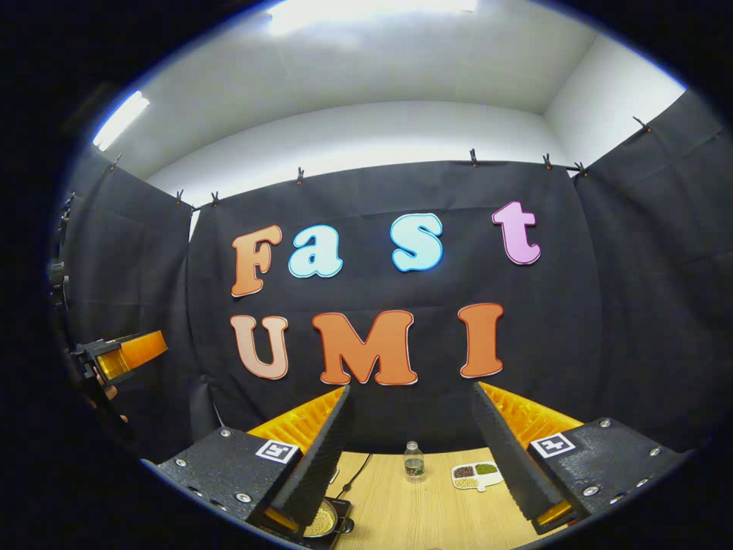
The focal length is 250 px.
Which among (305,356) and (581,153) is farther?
(581,153)

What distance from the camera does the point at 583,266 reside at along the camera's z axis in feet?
2.361

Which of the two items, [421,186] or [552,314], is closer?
[552,314]

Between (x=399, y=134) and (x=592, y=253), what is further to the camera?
(x=399, y=134)

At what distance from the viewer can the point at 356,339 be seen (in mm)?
836

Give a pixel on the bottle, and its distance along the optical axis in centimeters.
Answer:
[414, 462], 50.3 centimeters

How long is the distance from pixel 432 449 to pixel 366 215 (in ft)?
3.646

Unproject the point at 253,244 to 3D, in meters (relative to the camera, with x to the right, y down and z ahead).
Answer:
(-0.493, -0.150, 0.967)

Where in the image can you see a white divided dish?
(476,473)

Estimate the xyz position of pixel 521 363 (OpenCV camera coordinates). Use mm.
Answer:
(567, 385, 725)

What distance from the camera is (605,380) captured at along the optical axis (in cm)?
55.3

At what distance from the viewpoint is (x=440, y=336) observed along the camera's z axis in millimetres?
809

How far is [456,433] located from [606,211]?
1237 millimetres

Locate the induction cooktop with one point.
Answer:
(340, 510)

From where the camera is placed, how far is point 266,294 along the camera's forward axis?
3.028 ft

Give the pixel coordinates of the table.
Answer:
(407,512)

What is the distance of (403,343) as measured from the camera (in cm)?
81.7

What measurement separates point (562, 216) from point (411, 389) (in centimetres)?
103.7

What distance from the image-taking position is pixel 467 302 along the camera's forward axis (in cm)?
81.4

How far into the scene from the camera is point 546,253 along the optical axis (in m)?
0.782

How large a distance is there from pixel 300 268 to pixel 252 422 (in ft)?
2.852
